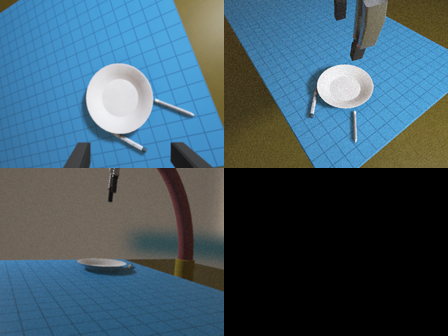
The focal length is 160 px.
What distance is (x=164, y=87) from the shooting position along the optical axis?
0.39m

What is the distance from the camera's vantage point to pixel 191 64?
371 millimetres

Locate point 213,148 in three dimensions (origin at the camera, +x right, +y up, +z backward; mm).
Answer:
(224, -143, -349)

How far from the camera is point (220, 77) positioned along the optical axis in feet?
3.13

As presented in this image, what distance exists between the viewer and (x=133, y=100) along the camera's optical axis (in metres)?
0.41

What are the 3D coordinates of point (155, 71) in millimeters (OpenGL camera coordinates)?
(111, 33, -398)

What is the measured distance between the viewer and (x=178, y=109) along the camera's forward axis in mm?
369

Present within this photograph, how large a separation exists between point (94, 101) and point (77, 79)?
0.305 ft

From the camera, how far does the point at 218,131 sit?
347 millimetres

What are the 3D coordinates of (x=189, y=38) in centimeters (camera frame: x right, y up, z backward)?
(50.6, 29.3, -101.9)

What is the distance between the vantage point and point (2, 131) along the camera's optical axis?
575mm

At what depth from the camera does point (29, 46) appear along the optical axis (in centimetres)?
54.9

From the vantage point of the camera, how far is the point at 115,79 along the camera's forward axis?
42.9 cm

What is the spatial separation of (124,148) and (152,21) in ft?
1.11
